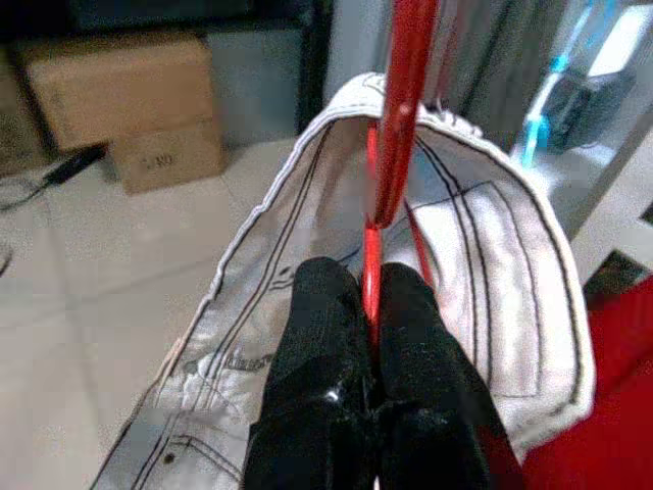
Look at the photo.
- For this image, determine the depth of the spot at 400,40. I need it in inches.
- about 2.4in
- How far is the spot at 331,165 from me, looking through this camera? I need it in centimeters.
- about 13.3cm
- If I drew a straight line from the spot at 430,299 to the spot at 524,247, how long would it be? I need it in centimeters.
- about 5.1cm
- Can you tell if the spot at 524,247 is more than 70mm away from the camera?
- yes
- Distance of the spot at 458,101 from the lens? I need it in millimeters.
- about 1033mm
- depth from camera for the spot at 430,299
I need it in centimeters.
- about 8.0cm
